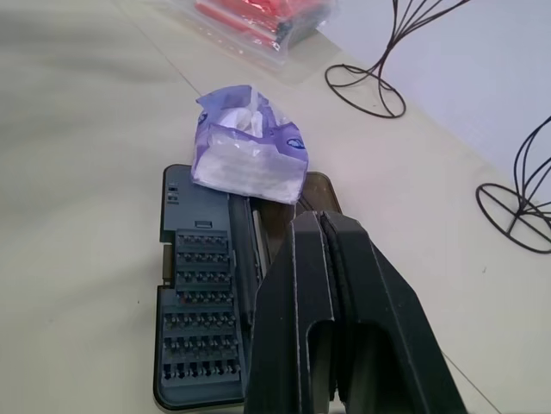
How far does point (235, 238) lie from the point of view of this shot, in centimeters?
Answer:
29
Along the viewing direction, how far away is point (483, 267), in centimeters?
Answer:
40
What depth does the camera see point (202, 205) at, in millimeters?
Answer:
309
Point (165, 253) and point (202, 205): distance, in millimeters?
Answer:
57
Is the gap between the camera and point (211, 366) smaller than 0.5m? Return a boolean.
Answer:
True
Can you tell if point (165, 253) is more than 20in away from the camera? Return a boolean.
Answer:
False
